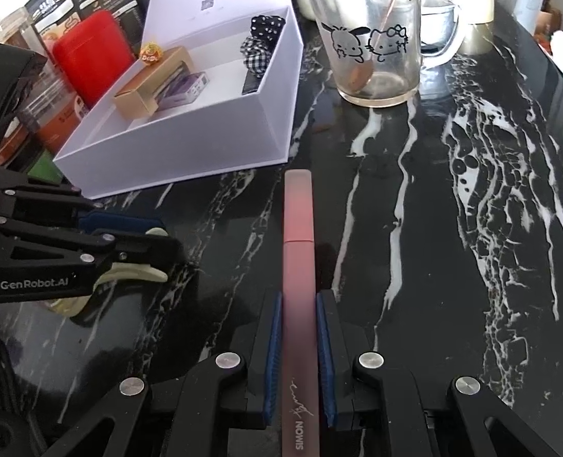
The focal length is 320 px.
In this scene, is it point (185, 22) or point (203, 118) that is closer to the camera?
point (203, 118)

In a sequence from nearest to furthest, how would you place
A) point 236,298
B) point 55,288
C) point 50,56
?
point 55,288
point 236,298
point 50,56

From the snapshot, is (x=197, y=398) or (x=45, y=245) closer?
(x=197, y=398)

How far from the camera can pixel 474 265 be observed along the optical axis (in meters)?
0.136

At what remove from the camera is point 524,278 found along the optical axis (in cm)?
12.2

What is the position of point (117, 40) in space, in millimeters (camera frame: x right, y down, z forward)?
(-223, -246, 327)

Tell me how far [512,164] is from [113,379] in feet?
0.927

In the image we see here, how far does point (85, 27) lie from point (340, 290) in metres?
0.422

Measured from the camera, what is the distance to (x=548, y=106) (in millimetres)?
178

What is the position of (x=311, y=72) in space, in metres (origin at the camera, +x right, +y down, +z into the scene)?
(0.029, -0.159, 0.295)

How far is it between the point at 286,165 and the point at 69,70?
337 millimetres

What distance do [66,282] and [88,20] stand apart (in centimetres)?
38.0

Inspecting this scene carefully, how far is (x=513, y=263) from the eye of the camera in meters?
0.128

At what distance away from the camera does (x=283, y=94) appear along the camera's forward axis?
0.753ft

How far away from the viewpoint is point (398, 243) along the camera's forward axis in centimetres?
15.8

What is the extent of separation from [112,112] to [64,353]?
270 mm

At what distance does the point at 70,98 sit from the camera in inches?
12.07

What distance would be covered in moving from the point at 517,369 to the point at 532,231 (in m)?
0.077

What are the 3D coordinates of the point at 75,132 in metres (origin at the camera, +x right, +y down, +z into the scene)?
(-0.216, -0.097, 0.269)

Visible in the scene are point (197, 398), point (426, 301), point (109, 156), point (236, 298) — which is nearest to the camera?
point (197, 398)

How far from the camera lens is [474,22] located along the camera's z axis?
0.955 feet

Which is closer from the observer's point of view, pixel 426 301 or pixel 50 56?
pixel 426 301

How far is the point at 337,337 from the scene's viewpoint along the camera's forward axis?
0.292 feet
